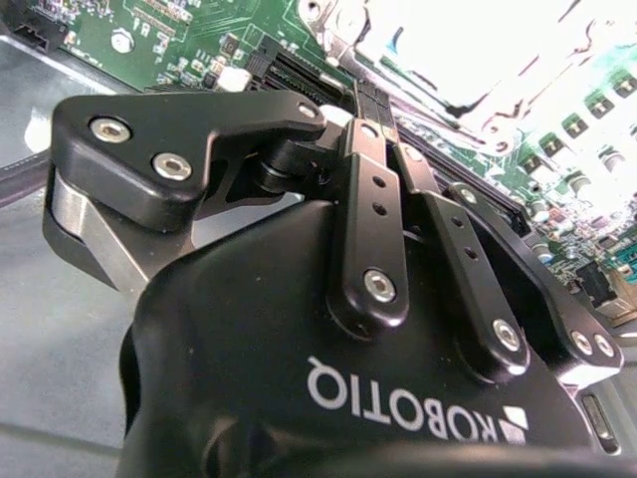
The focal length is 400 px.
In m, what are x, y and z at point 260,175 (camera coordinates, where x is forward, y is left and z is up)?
(0.108, 0.016, 0.017)

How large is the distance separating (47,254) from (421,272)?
94 millimetres

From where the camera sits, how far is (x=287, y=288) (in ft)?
0.209

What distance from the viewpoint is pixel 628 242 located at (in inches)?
7.91

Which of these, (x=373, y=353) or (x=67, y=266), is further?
(x=67, y=266)

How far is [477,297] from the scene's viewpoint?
0.073 meters

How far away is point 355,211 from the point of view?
0.077 metres

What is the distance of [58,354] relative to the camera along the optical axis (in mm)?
90

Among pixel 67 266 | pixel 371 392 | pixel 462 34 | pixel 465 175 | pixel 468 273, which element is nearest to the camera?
pixel 371 392

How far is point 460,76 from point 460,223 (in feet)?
0.238

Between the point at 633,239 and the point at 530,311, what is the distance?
0.158m

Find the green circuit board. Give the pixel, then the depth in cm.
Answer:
(179, 40), 14.1 cm

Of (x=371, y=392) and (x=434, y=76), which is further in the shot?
(x=434, y=76)

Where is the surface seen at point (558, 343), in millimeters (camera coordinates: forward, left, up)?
(80, -49, -21)

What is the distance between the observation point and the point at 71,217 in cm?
7.5

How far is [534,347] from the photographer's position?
0.278ft

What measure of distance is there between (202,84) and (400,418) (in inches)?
5.54

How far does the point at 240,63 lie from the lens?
145 millimetres
